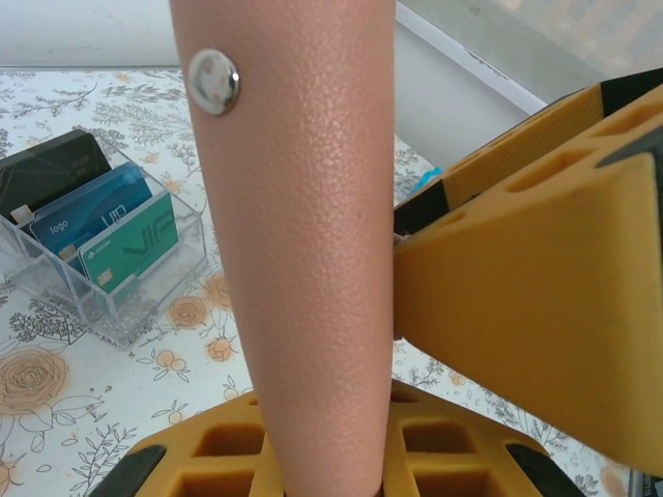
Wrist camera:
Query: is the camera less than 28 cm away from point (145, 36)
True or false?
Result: False.
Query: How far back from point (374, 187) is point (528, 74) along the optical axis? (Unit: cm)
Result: 60.9 cm.
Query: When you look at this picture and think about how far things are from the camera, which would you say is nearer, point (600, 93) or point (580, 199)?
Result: Point (580, 199).
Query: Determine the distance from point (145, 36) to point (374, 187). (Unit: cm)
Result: 64.6 cm.
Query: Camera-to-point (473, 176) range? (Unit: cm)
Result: 10.4 cm.
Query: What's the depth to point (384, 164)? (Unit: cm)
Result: 4.9 cm.
